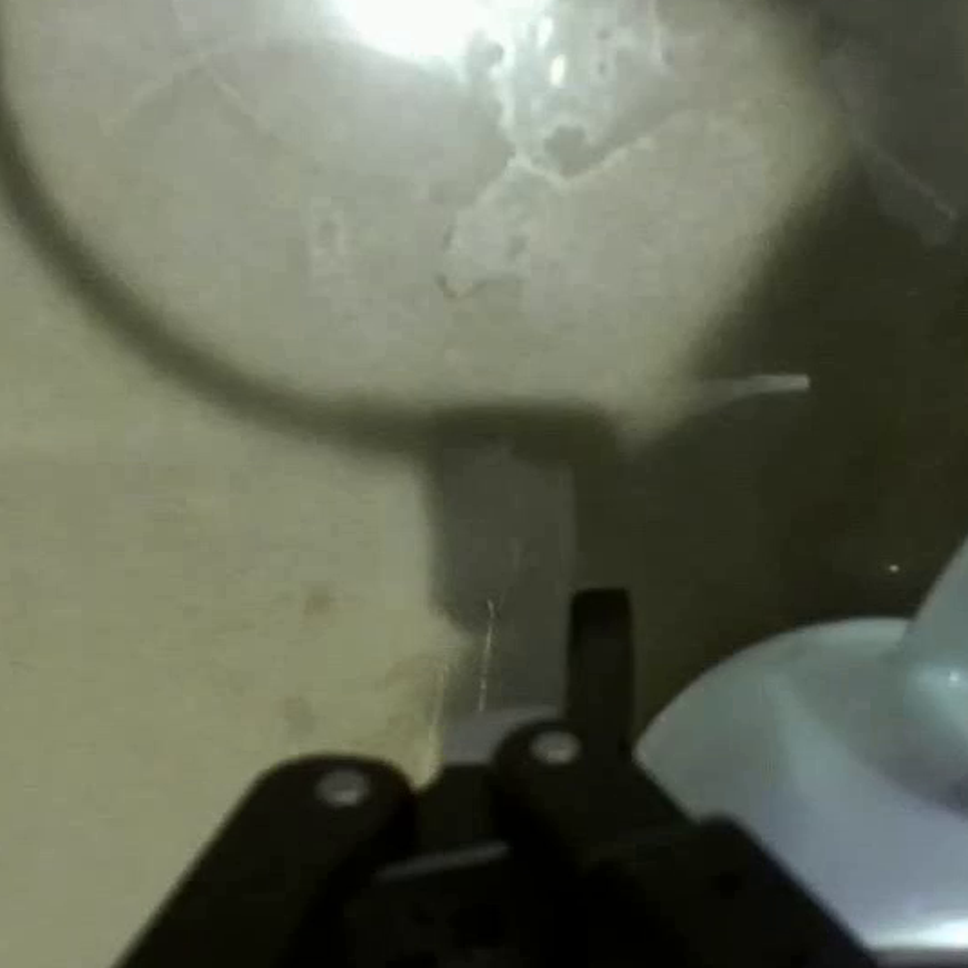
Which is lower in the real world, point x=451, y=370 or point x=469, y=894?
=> point x=451, y=370
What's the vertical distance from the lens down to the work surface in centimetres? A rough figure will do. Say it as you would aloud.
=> seventeen centimetres
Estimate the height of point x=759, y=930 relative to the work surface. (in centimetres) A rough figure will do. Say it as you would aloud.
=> ten centimetres
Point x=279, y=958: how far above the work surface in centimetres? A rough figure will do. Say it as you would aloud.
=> nine centimetres
